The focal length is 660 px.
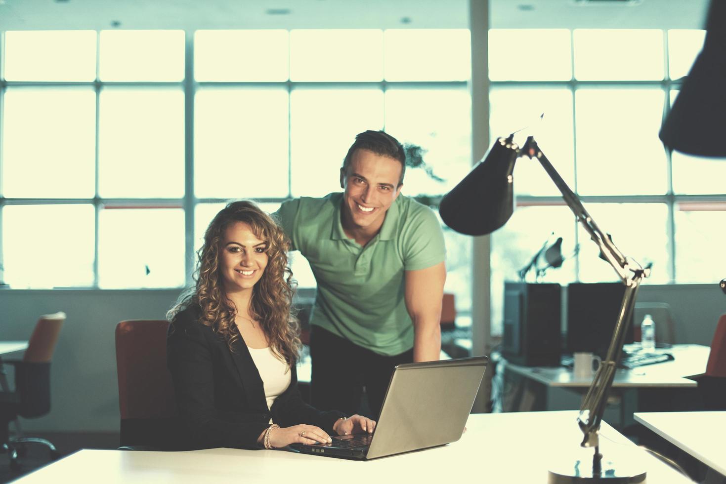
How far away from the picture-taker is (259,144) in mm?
6176

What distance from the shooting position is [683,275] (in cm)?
607

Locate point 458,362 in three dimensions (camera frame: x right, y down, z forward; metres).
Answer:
(0.20, 0.26, 1.40)

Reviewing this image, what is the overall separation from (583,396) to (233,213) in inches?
106

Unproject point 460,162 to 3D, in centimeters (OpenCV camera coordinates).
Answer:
(91, -74, 612)

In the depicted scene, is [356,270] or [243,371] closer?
[243,371]

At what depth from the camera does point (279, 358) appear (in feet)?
6.19

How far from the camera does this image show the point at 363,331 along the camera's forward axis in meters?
2.25

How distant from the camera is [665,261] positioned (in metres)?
6.07

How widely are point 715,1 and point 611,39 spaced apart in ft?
19.4

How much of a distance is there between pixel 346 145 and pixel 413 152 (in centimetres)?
98

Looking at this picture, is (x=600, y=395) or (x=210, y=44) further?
(x=210, y=44)

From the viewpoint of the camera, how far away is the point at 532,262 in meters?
3.73

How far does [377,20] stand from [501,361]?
3.22 metres

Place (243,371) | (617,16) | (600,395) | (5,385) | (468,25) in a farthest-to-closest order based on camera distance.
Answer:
(617,16)
(468,25)
(5,385)
(243,371)
(600,395)

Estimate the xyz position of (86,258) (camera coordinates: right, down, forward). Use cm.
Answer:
(-253, 15, 602)

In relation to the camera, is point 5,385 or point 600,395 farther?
point 5,385

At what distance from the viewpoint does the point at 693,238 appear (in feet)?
20.0

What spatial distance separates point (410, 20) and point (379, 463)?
5257 millimetres

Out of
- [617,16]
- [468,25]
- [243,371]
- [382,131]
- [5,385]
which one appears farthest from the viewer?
[617,16]

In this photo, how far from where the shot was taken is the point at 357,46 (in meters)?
6.26

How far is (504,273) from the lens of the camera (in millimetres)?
6008

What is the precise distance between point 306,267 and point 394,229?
3.88 meters
